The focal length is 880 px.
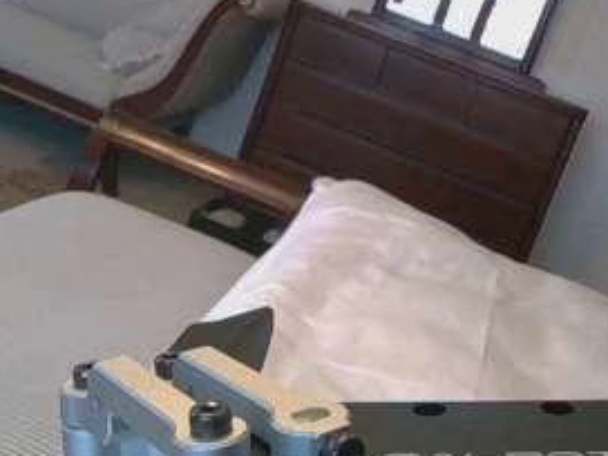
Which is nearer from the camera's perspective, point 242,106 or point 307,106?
point 307,106

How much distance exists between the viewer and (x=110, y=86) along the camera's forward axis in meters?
3.148

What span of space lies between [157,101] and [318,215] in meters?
1.678

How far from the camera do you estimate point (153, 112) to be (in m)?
3.140

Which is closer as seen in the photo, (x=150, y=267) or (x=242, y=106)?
(x=150, y=267)

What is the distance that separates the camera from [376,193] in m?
1.798

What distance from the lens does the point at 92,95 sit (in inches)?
124.34

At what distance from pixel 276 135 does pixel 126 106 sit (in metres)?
0.553

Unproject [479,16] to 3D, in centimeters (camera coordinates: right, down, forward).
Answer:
(71.9, -86.6, 351.0)

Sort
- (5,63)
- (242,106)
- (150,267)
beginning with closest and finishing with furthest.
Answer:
(150,267) < (5,63) < (242,106)

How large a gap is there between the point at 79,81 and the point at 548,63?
5.966 ft

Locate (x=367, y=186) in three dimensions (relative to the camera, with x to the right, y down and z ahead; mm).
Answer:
(134, -86, 1834)

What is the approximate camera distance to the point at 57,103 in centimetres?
318.6

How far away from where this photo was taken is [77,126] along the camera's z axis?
12.493ft

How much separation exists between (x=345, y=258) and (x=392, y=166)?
6.363 feet

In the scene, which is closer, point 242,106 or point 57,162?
point 57,162

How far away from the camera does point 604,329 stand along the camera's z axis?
1440 millimetres

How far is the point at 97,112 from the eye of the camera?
315.4 cm

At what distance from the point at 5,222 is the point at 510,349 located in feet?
2.798

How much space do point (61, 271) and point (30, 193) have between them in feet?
5.312

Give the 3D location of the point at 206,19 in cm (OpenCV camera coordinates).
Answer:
(-32.6, -71.0, 300.5)

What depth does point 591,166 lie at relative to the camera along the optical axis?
3.555m

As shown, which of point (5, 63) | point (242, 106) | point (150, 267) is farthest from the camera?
point (242, 106)
